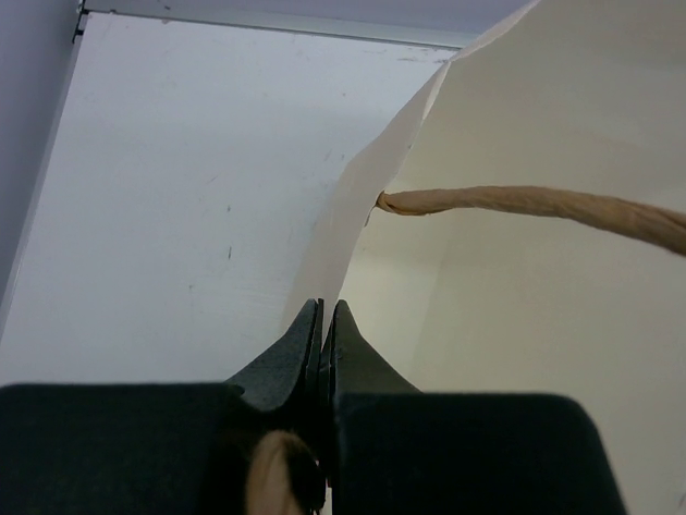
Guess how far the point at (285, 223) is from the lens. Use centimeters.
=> About 44.9 centimeters from the camera.
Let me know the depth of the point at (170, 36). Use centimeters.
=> Approximately 49.6 centimeters.
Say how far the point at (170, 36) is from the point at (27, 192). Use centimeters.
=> Close to 23.7 centimeters.
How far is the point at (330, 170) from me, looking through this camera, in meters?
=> Looks like 0.463 meters.
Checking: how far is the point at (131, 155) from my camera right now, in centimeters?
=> It's about 46.4 centimeters away.
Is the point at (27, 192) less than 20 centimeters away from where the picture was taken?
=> No.
